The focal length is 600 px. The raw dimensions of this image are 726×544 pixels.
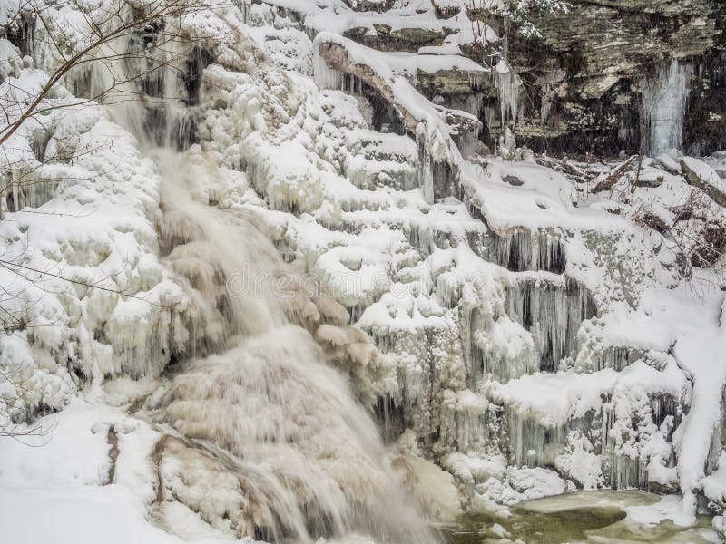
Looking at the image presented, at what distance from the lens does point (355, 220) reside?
8.41 meters

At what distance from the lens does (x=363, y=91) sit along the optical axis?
10062 mm

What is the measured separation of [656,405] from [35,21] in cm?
903

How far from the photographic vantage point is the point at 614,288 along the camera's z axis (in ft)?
28.9

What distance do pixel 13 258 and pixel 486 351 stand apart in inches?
223

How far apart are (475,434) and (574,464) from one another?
1333 mm

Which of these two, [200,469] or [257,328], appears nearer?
[200,469]

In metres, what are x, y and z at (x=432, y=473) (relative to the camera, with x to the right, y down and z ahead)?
(0.84, 2.45, 7.34)

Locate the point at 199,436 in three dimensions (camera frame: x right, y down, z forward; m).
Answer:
(-1.44, 1.45, 5.31)

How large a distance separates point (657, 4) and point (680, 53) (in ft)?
4.03

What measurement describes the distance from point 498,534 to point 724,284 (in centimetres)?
542

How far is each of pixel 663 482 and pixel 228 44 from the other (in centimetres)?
819

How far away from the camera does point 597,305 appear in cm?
859

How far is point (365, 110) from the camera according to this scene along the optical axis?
32.8ft

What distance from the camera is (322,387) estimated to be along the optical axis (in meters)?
6.57

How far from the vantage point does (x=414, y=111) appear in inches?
376

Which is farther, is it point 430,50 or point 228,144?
point 430,50

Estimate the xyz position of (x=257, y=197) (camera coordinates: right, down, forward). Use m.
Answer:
(-1.42, -1.01, 8.11)

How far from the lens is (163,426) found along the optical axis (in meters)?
5.38

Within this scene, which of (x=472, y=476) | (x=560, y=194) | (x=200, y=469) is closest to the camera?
(x=200, y=469)

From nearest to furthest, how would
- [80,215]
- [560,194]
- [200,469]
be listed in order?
[200,469] < [80,215] < [560,194]

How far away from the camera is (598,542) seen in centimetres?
640

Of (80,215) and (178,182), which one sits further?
(178,182)
